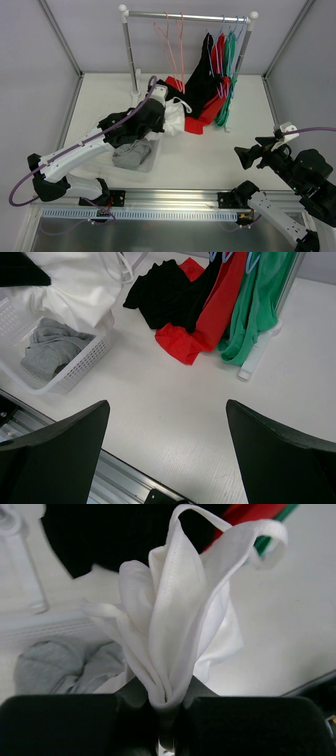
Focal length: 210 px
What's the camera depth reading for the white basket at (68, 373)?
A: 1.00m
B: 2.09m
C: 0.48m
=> C
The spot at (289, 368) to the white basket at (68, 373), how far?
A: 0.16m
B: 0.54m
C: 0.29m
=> B
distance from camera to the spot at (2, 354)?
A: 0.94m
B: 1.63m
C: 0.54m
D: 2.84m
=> C
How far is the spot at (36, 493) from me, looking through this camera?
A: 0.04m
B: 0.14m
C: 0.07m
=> C
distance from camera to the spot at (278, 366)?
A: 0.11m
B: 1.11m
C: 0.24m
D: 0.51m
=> D
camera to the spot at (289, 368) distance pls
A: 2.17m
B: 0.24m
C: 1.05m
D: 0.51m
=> D
